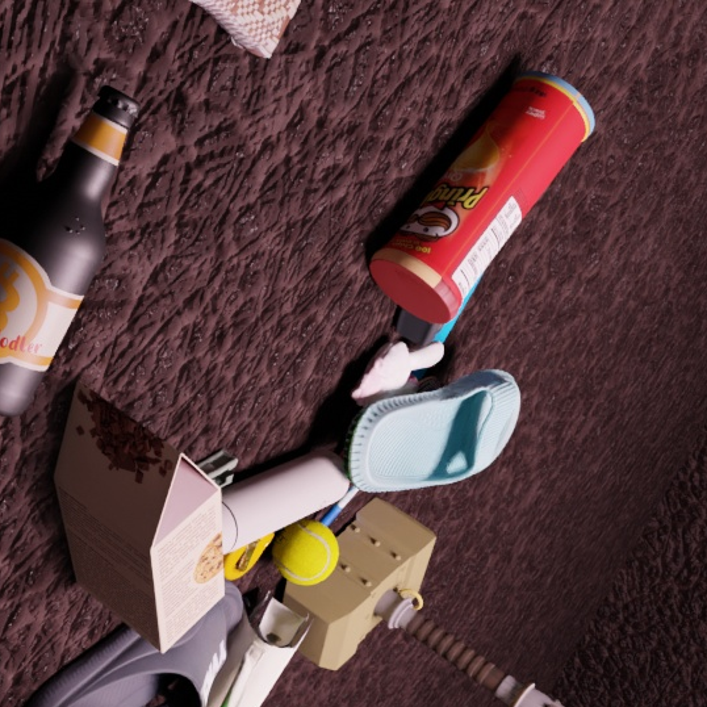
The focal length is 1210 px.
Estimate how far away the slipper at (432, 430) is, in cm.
117.5
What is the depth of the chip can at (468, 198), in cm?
103.1
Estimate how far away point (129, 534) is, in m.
0.823
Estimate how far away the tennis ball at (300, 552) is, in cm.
119.7
